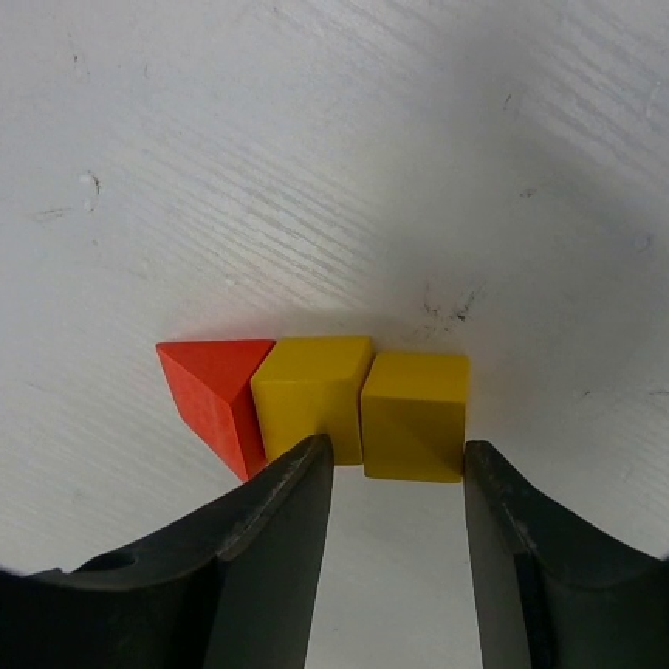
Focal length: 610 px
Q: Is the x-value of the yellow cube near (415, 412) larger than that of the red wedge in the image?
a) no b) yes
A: b)
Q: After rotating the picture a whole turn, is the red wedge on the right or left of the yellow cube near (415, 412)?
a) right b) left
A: b)
